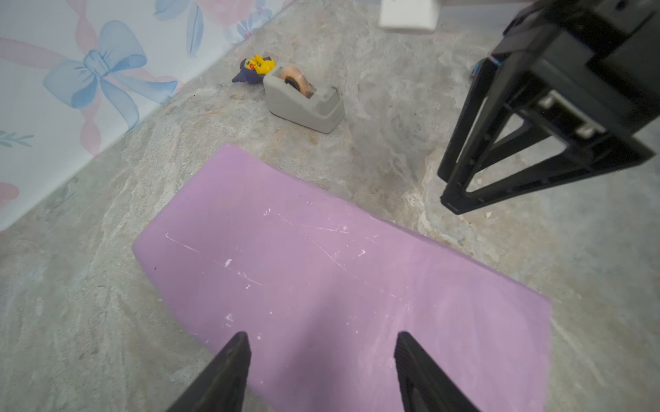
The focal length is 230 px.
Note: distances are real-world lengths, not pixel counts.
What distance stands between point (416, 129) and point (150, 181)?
1.274 feet

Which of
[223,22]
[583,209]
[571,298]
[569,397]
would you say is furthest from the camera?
[223,22]

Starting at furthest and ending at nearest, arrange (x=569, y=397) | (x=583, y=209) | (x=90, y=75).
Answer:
(x=90, y=75)
(x=583, y=209)
(x=569, y=397)

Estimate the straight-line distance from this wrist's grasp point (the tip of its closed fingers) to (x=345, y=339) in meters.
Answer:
0.06

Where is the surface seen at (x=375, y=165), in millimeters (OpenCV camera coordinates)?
(67, -57, 307)

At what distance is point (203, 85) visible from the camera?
432 millimetres

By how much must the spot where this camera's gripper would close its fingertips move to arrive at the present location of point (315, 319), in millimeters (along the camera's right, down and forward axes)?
(-5, 16, 58)

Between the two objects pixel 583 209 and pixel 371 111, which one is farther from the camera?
pixel 371 111

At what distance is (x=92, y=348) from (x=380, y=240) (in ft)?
1.00

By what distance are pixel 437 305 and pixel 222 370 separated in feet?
0.42

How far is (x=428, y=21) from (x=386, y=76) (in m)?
0.30

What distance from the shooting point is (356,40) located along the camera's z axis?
0.45 m

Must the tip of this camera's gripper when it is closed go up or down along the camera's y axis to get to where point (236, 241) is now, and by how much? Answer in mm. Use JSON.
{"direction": "up", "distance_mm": 28}

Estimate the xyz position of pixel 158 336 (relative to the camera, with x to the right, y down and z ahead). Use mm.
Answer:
(-167, 118, 233)

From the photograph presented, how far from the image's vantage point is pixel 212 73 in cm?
44.7

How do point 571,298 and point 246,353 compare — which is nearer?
point 246,353

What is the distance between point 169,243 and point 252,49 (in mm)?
443

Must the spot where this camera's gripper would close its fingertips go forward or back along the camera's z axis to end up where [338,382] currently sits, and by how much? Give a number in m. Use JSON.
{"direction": "forward", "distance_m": 0.043}

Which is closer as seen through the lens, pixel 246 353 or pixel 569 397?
pixel 246 353

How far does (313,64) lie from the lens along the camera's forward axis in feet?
1.41

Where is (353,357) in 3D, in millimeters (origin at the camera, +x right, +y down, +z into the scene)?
(17, 84, 141)

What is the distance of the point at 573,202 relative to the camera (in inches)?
10.07

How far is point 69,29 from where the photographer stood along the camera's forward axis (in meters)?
0.32

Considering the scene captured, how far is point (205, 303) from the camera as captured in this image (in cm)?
16.7

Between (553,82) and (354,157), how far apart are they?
0.23 meters

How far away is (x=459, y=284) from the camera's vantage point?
152 mm

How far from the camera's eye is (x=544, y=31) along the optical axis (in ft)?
0.31
